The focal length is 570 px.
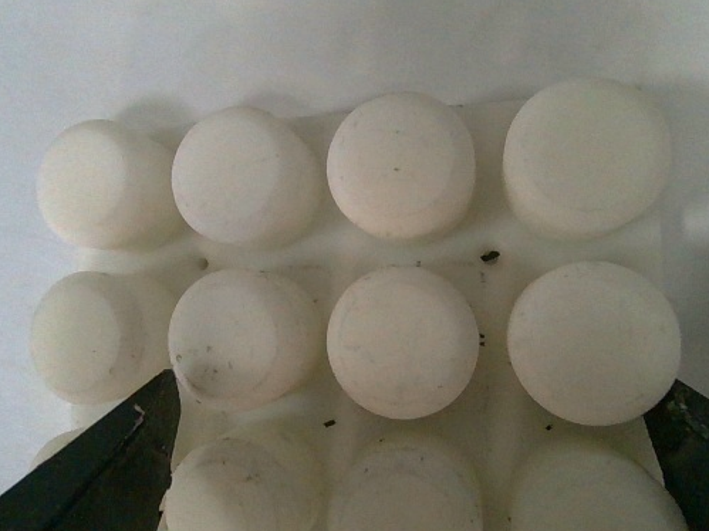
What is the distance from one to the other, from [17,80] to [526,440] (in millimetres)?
148

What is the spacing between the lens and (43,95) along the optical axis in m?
0.141

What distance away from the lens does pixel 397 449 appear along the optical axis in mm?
92

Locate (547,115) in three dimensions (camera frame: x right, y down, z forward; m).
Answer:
(0.030, -0.023, 0.088)

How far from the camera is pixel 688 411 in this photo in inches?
3.42

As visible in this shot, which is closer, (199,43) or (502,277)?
(502,277)

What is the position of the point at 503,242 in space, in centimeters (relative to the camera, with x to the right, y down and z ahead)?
(2.7, -0.4, 10.2)

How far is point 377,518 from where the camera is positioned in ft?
0.294

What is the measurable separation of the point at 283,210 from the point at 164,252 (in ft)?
0.111

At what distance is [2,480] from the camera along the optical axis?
13.4 cm

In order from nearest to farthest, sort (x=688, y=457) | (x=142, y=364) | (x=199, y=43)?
(x=688, y=457), (x=142, y=364), (x=199, y=43)

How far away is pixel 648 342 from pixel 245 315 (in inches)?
2.47

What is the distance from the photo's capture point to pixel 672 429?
9.3 centimetres

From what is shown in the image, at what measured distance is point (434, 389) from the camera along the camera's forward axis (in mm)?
89

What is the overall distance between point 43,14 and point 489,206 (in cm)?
12.5

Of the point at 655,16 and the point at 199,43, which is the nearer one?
the point at 655,16

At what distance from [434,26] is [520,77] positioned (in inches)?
0.84

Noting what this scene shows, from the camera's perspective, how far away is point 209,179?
0.332 feet

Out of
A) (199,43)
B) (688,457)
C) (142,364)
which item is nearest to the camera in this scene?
(688,457)

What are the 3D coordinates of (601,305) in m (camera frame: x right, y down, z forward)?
(0.036, 0.006, 0.082)

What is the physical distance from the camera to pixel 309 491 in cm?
10.0

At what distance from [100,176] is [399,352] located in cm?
6.6
